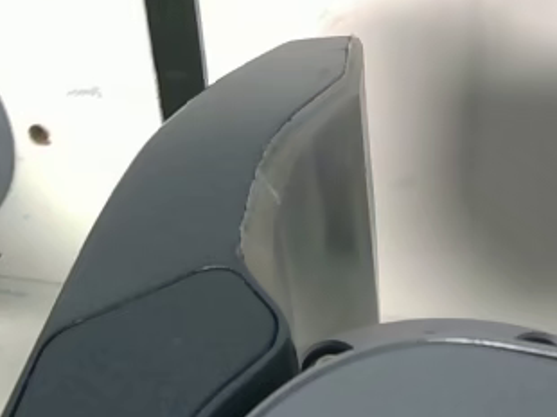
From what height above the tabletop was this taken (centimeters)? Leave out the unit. 21.7
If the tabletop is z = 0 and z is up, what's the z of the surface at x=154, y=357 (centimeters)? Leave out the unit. 17.0
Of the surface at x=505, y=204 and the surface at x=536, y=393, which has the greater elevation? surface at x=536, y=393
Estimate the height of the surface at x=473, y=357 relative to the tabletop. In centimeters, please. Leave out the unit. 17.0
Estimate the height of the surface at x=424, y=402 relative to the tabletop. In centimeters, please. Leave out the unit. 17.4
